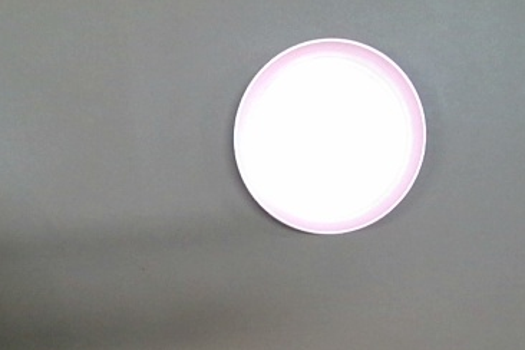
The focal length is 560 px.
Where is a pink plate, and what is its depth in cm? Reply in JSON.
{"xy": [329, 119], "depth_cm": 57.8}
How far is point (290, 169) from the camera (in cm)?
58.8
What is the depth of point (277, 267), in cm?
61.6
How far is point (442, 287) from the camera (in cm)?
61.7
